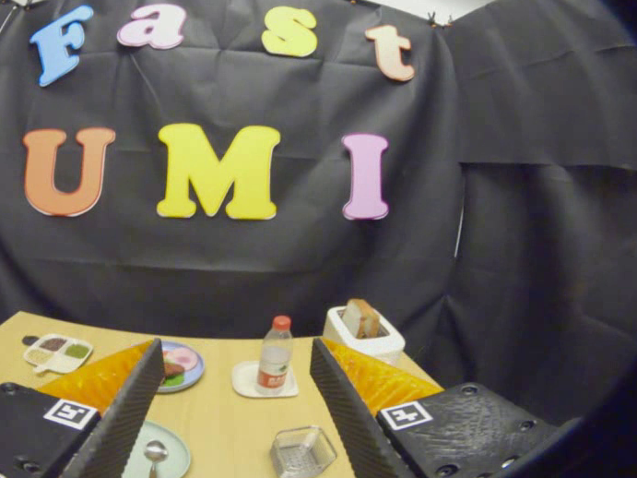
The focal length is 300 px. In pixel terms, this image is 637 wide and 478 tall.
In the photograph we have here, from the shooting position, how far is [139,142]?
2.259 ft

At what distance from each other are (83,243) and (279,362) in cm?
67.8

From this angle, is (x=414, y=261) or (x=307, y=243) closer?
(x=307, y=243)

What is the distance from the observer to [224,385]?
55.4cm

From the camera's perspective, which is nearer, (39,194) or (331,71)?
(39,194)

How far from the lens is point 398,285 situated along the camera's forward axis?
994 millimetres

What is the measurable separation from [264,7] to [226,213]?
2.811ft

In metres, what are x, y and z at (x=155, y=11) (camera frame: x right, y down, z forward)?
(-0.490, -0.898, 0.599)

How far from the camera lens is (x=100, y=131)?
64.0 centimetres

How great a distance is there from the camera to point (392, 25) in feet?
2.845

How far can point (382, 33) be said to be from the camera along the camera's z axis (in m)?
0.862

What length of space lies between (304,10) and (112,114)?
80.8 cm

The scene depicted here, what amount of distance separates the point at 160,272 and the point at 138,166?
1.186 ft

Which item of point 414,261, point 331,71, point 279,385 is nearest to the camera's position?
point 279,385

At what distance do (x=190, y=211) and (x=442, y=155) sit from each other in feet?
2.846

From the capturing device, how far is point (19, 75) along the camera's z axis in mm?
454

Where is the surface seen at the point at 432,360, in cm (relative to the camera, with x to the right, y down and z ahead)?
(47.7, 53.8, 100.8)

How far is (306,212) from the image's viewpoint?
2.885 feet

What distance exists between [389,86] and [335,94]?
228 millimetres

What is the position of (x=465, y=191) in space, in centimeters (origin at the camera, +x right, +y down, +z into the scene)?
(54.7, -17.5, 97.0)

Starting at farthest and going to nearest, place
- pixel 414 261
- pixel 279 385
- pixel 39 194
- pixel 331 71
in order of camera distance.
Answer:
pixel 414 261
pixel 331 71
pixel 39 194
pixel 279 385

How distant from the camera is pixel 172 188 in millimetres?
744

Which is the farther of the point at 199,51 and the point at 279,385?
the point at 199,51
